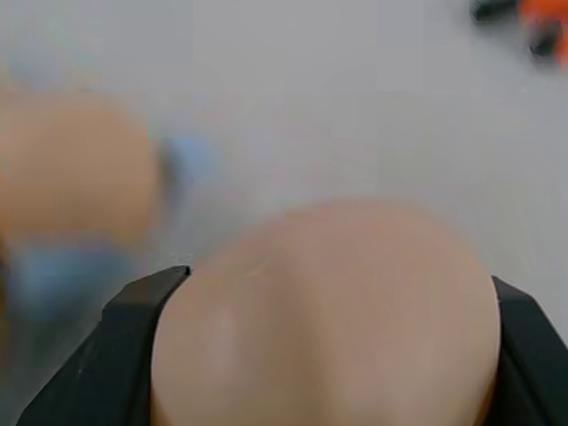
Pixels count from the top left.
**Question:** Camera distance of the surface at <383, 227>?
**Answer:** 76 mm

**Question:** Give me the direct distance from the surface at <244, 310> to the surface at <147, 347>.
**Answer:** 14 mm

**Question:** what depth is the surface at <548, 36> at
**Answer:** 281 mm

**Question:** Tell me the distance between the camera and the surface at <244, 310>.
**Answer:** 65 mm

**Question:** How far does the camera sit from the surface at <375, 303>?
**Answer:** 65 mm

